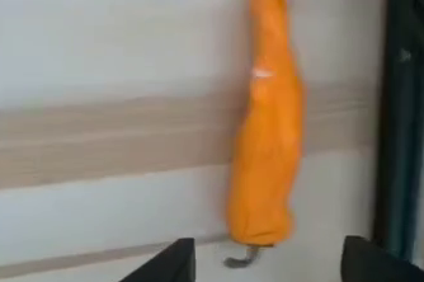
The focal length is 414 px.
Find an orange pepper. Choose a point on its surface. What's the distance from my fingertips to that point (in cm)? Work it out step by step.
Where the fingertips would meet: pixel (271, 254), depth ≈ 10.9 cm
Orange pepper: pixel (267, 132), depth ≈ 19.5 cm
Ahead = object depth − fingertip depth = 19.5 − 10.9 = 8.6 cm
Right of the fingertips ≈ 0.6 cm
Down from the fingertips ≈ -4.3 cm
Total distance = √(ahead² + right² + down²) = √(8.6² + 0.6² + (-4.3)²) = 9.6 cm
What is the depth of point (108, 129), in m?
0.193
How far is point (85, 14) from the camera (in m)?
0.177
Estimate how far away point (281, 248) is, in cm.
24.6
